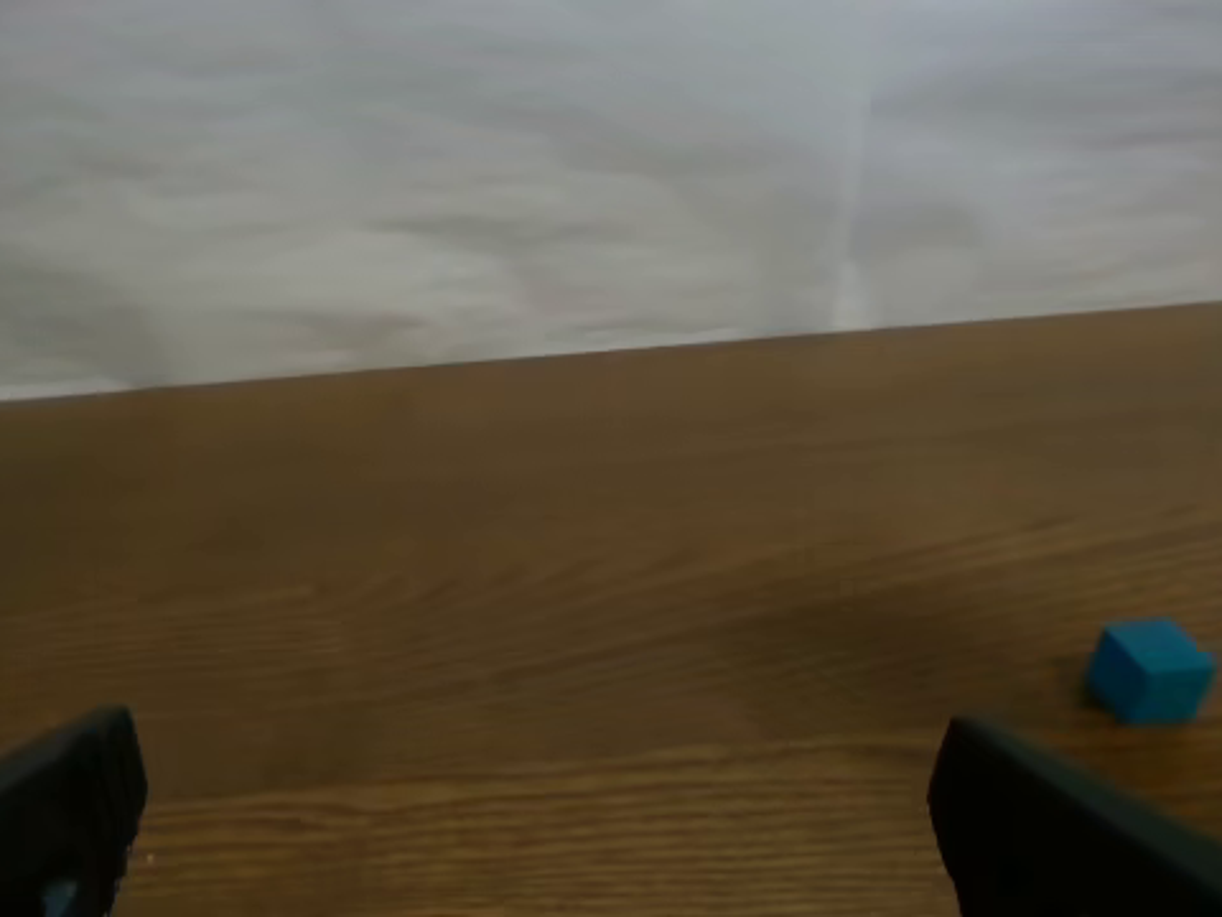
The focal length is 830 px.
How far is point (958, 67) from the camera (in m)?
0.555
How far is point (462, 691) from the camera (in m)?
0.339
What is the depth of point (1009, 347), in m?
0.598
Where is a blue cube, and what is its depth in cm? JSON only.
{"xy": [1149, 671], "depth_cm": 29.4}
